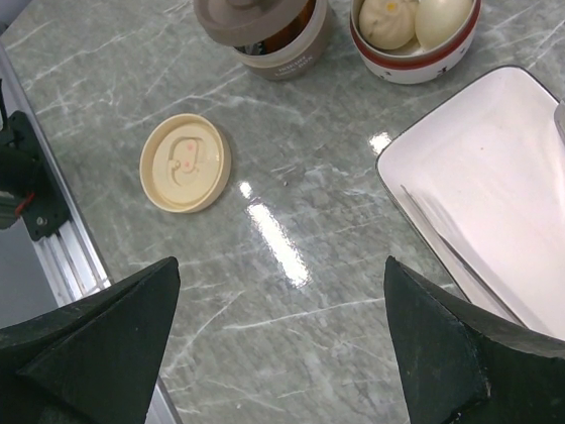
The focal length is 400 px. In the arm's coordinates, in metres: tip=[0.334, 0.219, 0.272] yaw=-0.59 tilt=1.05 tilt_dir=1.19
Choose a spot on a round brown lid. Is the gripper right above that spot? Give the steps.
Round brown lid: pixel (255, 3)
Where the gripper would land: (379, 272)
Offset right in the image: about -0.086 m
Offset up in the image: about 0.234 m
Image right, in the arm's axes = (cos(yaw), sin(yaw)) = (cos(-0.59), sin(-0.59)) = (0.831, -0.556)
Image up, in the arm's axes = (-sin(yaw), cos(yaw)) = (0.556, 0.831)
Move = offset right * image right + offset up * image up = -0.086 * (0.831, -0.556) + 0.234 * (0.556, 0.831) = (0.059, 0.242) m
Goal = tip + move = (0.334, 0.219) + (0.059, 0.242) = (0.393, 0.461) m
Distance to move = sqrt(0.059^2 + 0.242^2) = 0.249 m
Lined up (within 0.02 m)? 0.249 >= 0.02, so no
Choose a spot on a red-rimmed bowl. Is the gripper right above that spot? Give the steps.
Red-rimmed bowl: pixel (415, 24)
Where the gripper would land: (379, 272)
Offset right in the image: about 0.045 m
Offset up in the image: about 0.230 m
Image right, in the arm's axes = (cos(yaw), sin(yaw)) = (cos(-0.59), sin(-0.59)) = (0.831, -0.556)
Image up, in the arm's axes = (-sin(yaw), cos(yaw)) = (0.556, 0.831)
Move = offset right * image right + offset up * image up = 0.045 * (0.831, -0.556) + 0.230 * (0.556, 0.831) = (0.165, 0.166) m
Goal = tip + move = (0.334, 0.219) + (0.165, 0.166) = (0.499, 0.385) m
Distance to move = sqrt(0.165^2 + 0.166^2) = 0.234 m
Lined up (within 0.02 m)? 0.234 >= 0.02, so no
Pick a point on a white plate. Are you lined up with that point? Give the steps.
White plate: pixel (507, 211)
Where the gripper would land: (379, 272)
Offset right in the image: about 0.115 m
Offset up in the image: about 0.052 m
Image right, in the arm's axes = (cos(yaw), sin(yaw)) = (cos(-0.59), sin(-0.59)) = (0.831, -0.556)
Image up, in the arm's axes = (-sin(yaw), cos(yaw)) = (0.556, 0.831)
Move = offset right * image right + offset up * image up = 0.115 * (0.831, -0.556) + 0.052 * (0.556, 0.831) = (0.124, -0.021) m
Goal = tip + move = (0.334, 0.219) + (0.124, -0.021) = (0.458, 0.198) m
Distance to move = sqrt(0.124^2 + (-0.021)^2) = 0.126 m
Lined up (within 0.02 m)? 0.126 >= 0.02, so no
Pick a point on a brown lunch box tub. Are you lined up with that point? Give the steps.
Brown lunch box tub: pixel (288, 44)
Where the gripper would land: (379, 272)
Offset right in the image: about -0.073 m
Offset up in the image: about 0.219 m
Image right, in the arm's axes = (cos(yaw), sin(yaw)) = (cos(-0.59), sin(-0.59)) = (0.831, -0.556)
Image up, in the arm's axes = (-sin(yaw), cos(yaw)) = (0.556, 0.831)
Move = offset right * image right + offset up * image up = -0.073 * (0.831, -0.556) + 0.219 * (0.556, 0.831) = (0.061, 0.223) m
Goal = tip + move = (0.334, 0.219) + (0.061, 0.223) = (0.395, 0.442) m
Distance to move = sqrt(0.061^2 + 0.223^2) = 0.231 m
Lined up (within 0.02 m)? 0.231 >= 0.02, so no
